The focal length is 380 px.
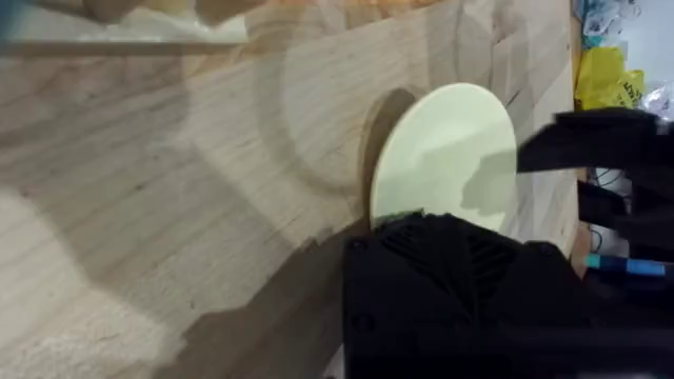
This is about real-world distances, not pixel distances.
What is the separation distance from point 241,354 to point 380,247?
0.221 ft

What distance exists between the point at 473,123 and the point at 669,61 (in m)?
2.091

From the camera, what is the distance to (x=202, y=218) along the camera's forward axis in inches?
4.75

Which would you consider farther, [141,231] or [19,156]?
[141,231]

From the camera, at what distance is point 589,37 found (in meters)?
1.636

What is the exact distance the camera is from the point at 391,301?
13.5 centimetres

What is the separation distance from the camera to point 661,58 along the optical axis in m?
1.679

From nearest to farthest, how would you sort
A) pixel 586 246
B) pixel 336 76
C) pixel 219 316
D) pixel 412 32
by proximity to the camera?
pixel 219 316
pixel 336 76
pixel 412 32
pixel 586 246

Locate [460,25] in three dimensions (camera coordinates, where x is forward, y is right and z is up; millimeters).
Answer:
(271, 90, 118)

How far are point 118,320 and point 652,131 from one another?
1.035 feet

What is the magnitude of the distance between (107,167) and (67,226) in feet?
0.056

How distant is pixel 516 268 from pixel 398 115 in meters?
0.099

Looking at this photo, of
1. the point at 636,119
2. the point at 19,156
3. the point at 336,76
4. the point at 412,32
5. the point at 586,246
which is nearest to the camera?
the point at 19,156

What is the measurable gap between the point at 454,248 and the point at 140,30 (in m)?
0.138

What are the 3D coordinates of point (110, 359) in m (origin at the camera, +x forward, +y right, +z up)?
(0.101, -0.059, -0.044)

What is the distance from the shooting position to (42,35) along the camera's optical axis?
0.250ft

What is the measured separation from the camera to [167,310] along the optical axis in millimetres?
113

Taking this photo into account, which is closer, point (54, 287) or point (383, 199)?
point (54, 287)

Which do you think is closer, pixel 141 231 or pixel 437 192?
pixel 141 231

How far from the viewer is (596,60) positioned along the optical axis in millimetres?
1597

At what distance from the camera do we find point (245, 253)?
0.440ft

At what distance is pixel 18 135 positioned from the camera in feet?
0.279

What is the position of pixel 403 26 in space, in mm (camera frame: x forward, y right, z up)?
(211, 38, 92)
